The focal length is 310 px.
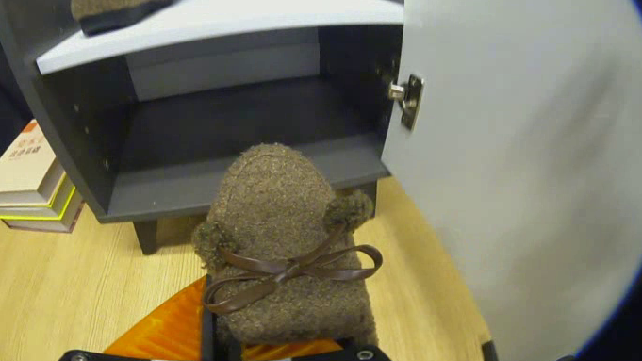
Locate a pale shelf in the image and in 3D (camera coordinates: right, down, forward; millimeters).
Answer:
(265, 13), at (-32, -142, 198)

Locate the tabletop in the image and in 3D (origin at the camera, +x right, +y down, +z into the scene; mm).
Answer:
(49,283), at (-352, 183, 283)

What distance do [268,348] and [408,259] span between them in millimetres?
330

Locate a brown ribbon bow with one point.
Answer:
[290, 271]

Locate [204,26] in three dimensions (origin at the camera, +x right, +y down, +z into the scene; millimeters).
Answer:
(-75, -125, 181)

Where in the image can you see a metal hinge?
(408, 100)

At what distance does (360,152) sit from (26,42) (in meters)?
0.365

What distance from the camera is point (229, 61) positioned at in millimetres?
488

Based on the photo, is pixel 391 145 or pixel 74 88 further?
pixel 391 145

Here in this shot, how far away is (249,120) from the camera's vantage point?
42.4 cm

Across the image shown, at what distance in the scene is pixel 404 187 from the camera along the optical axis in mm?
333

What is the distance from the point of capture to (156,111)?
43.7 cm

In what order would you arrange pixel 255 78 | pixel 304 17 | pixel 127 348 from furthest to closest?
pixel 255 78 → pixel 304 17 → pixel 127 348

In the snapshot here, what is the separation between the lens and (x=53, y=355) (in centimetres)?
20.9

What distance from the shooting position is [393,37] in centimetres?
29.2

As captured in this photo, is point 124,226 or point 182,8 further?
point 124,226

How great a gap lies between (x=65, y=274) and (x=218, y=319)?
1.218 ft

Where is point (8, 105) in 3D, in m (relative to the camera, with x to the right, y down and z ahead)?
(-0.949, -0.260, 0.561)

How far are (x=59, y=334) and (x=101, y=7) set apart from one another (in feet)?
1.398

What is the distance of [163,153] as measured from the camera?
35.4 cm

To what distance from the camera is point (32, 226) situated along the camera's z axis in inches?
13.12
